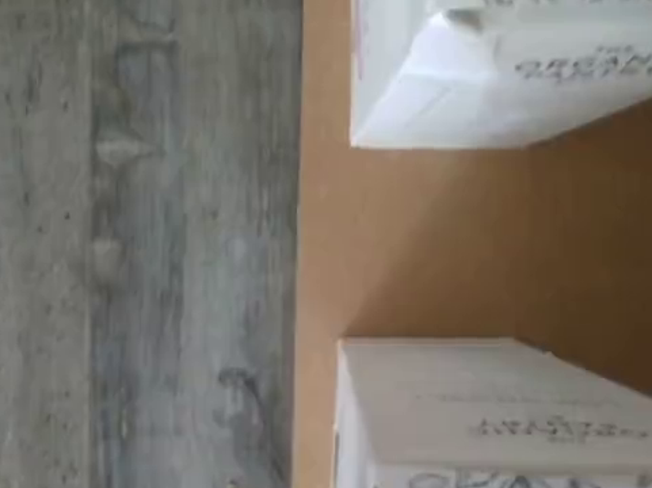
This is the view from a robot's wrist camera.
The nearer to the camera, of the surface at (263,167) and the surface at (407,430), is the surface at (407,430).
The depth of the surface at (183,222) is 370 millimetres.
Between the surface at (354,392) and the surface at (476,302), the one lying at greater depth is the surface at (476,302).
